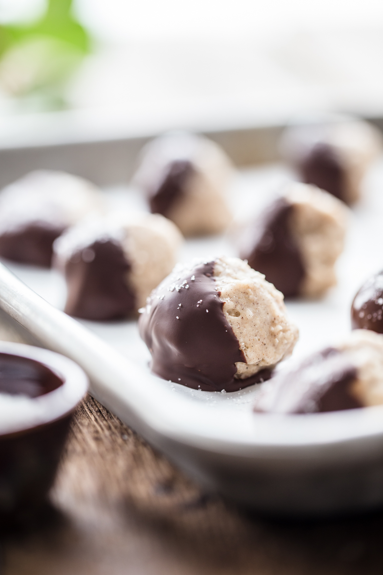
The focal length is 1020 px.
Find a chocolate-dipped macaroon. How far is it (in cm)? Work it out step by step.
Location: (216, 326)
Endpoints: (139, 324), (297, 330)
Size in the image = sqrt((297 - 139)**2 + (330 - 324)**2) = 158 px
Physical size ~ 3.9 cm
Depth = focal length * physical size / size in the image = 1020 * 3.9 / 158 = 25.2 cm
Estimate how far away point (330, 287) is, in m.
0.328
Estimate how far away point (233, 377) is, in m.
0.250
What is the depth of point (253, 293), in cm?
25.2
